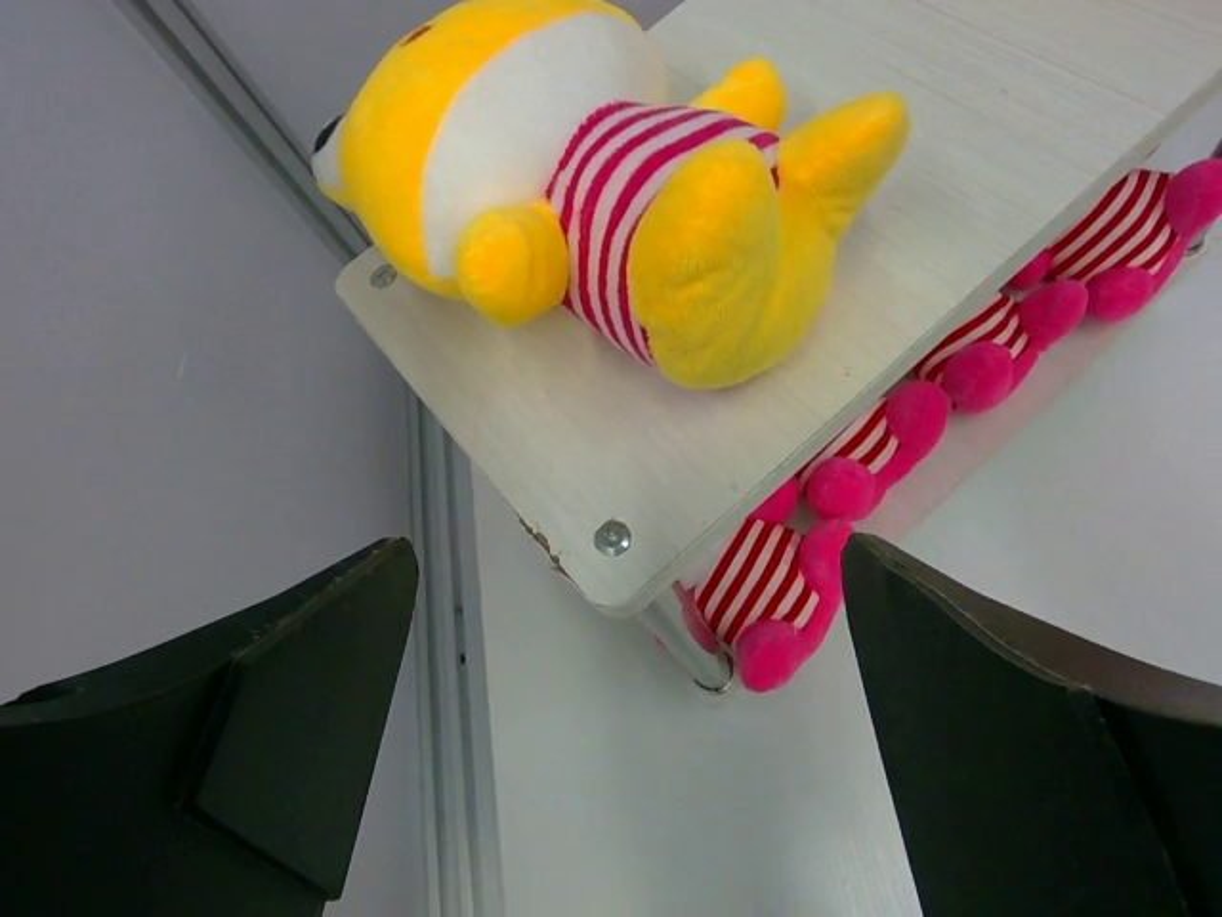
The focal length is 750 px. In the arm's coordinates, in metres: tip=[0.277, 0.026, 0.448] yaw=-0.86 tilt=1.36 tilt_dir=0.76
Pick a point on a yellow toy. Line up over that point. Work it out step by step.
Yellow toy: at (516, 161)
Where the gripper would land: (775, 768)
Gap right in the picture: about -0.035 m
Gap up in the picture: about 0.129 m
Picture right, in the arm's axes = (cos(yaw), sin(yaw)) = (cos(-0.86), sin(-0.86)) = (0.652, -0.758)
Picture up, in the arm's axes = (-sin(yaw), cos(yaw)) = (0.758, 0.652)
Move = gap right * picture right + gap up * picture up = -0.035 * (0.652, -0.758) + 0.129 * (0.758, 0.652) = (0.075, 0.111) m
Target = tip + move = (0.277, 0.026) + (0.075, 0.111) = (0.352, 0.137) m
Length of the move = sqrt(0.075^2 + 0.111^2) = 0.134 m
Lined up already (within 0.02 m)? 0.134 >= 0.02, so no
